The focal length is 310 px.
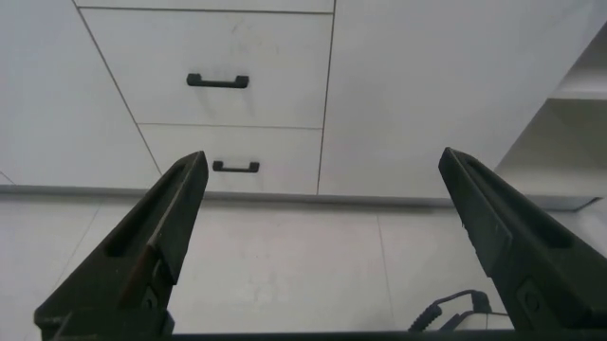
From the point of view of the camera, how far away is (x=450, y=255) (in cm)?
79.3

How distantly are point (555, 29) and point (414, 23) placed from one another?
21.4 centimetres

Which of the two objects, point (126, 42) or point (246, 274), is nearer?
point (126, 42)

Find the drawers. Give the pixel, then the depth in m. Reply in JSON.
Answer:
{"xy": [218, 80], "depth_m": 0.532}

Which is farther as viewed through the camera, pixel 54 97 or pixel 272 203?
pixel 272 203

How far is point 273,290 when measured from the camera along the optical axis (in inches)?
28.64

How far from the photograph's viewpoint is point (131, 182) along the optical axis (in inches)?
29.72

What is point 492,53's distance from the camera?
487mm

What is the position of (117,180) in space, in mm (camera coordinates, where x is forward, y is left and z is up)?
(750, 447, -9)

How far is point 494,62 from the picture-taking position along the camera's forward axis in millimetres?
499

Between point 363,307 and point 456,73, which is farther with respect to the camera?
point 363,307

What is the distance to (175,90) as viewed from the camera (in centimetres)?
54.7

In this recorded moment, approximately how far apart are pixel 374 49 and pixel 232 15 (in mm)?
220

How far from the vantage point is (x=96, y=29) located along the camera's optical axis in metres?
0.47

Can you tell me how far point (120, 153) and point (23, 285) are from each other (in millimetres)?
395

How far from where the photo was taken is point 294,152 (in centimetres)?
66.6

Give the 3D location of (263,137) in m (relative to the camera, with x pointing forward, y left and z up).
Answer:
(0.633, 0.078, 0.079)

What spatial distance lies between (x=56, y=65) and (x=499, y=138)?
831mm
